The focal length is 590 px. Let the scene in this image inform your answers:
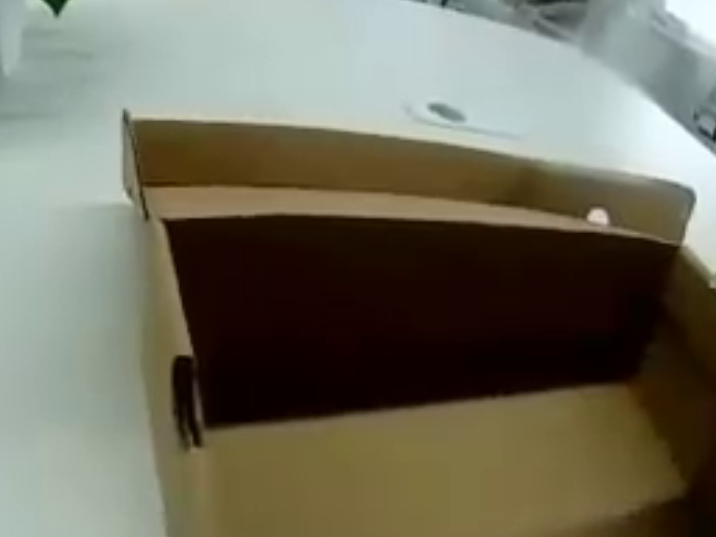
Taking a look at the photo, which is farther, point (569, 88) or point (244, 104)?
point (569, 88)

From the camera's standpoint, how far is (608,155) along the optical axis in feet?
2.24

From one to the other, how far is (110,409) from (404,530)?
0.440ft

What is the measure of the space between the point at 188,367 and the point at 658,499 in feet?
0.87

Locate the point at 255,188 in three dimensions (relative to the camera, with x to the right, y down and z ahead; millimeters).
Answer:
(-61, -49, 355)

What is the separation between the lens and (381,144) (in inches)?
15.32

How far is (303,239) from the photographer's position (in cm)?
21.9

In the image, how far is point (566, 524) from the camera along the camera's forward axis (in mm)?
247

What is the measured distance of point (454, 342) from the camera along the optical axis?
0.944ft

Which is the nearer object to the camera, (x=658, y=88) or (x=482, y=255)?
(x=482, y=255)

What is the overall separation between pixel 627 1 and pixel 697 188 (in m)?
3.20

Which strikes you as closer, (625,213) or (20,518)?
(20,518)

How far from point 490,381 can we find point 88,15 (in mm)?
638

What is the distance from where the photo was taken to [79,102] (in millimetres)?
442

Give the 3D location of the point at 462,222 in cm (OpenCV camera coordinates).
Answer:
(4.4, -2.0, 24.5)

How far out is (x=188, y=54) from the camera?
0.57 m

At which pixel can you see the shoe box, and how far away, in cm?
(434,401), 28.3 cm

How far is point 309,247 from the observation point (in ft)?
0.73
